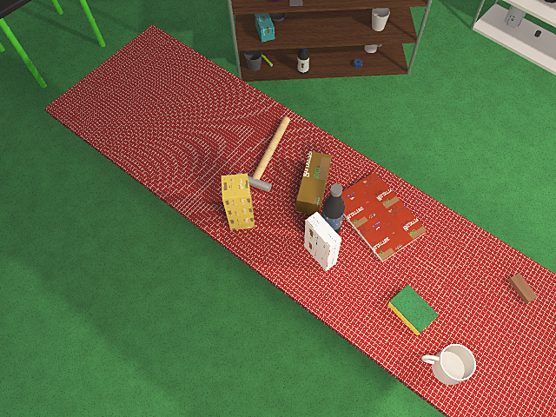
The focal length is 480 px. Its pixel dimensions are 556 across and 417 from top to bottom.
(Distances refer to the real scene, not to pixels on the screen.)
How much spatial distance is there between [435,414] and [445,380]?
0.655m

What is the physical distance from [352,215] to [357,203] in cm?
4.2

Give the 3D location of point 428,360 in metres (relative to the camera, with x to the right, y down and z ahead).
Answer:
(0.388, 0.392, 1.231)

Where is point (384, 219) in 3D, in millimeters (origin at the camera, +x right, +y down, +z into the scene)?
(317, 32, 1429)

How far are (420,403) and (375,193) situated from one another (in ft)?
2.788

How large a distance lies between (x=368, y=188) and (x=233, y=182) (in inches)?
17.32

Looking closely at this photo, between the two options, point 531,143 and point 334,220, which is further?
point 531,143

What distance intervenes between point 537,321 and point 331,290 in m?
0.563

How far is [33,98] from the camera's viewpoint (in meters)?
2.488

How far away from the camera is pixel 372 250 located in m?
1.403

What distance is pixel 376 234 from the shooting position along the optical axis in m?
1.407

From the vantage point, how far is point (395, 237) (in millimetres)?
1401

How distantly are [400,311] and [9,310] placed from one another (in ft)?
5.166

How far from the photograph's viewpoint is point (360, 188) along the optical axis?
4.855ft

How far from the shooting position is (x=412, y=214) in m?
1.435

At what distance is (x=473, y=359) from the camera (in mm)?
1178

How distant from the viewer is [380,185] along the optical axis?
4.867 feet

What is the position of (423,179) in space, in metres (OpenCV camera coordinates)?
(0.670, -0.134, 2.205)

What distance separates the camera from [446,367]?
1.243 m
